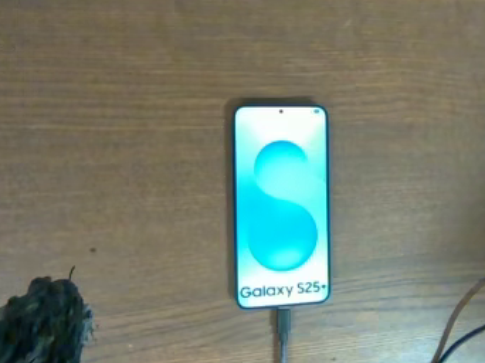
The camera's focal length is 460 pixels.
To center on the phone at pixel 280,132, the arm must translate left.
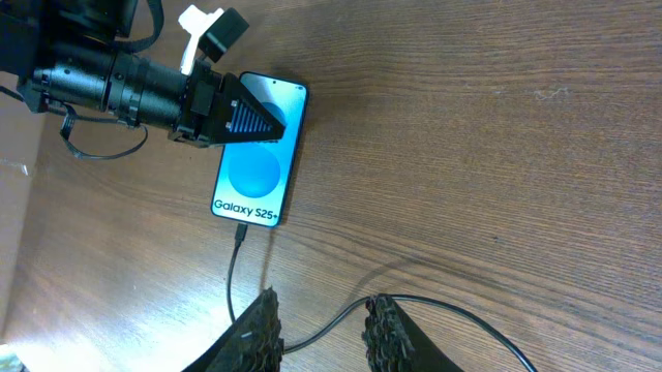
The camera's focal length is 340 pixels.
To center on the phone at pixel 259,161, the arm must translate left.
